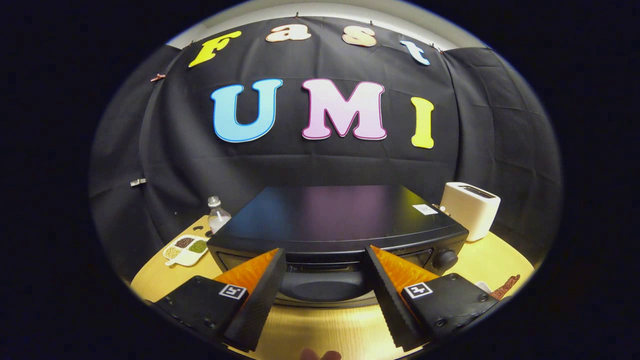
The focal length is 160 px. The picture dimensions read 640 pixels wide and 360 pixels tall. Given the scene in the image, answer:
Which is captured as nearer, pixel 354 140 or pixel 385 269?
pixel 385 269

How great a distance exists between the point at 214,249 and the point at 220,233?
0.086ft

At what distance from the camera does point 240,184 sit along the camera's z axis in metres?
0.625

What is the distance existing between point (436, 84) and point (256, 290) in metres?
1.173

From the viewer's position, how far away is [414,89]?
60.1 centimetres

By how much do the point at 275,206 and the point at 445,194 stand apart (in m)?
0.565

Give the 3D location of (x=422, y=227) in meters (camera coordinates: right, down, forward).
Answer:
(0.121, 0.058, 0.172)

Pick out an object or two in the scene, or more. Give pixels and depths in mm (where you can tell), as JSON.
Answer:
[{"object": "small bottle", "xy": [218, 215], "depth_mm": 300}, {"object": "white toaster", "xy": [470, 209]}, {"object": "brown strip", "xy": [506, 287]}, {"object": "knob", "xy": [444, 259], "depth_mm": 145}, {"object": "oven", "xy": [334, 220], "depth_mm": 202}, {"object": "table", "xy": [320, 330]}]

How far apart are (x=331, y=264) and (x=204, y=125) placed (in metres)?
0.754

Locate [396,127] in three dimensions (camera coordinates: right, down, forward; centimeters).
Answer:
(32.4, -30.8, 64.6)

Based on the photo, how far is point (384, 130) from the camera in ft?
2.110

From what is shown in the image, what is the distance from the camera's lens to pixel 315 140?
0.622m

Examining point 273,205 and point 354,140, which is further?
point 354,140

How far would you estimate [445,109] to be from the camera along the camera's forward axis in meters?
0.653

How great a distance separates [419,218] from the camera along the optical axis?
0.194m

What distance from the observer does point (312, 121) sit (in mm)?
598

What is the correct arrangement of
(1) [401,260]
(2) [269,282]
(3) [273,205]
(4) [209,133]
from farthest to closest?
(4) [209,133] > (3) [273,205] > (1) [401,260] > (2) [269,282]

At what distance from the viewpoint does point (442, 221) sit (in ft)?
0.583
